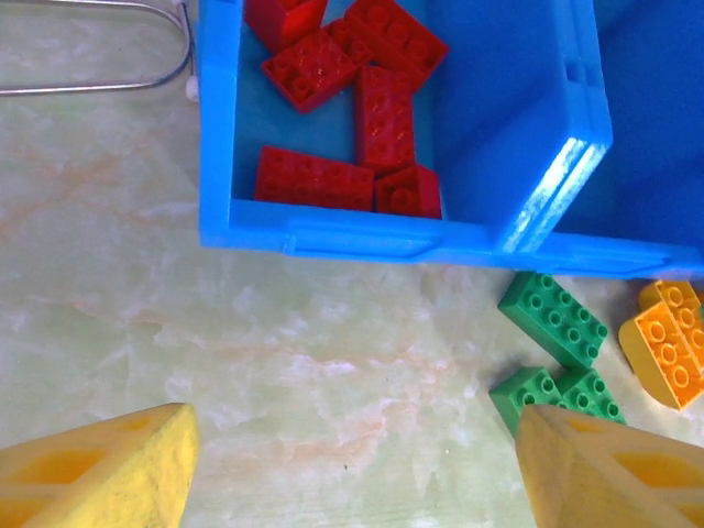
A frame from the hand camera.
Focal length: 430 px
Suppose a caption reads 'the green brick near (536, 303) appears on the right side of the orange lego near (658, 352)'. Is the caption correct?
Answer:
No.
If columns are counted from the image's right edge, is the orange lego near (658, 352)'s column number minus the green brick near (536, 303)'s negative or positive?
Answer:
Negative.
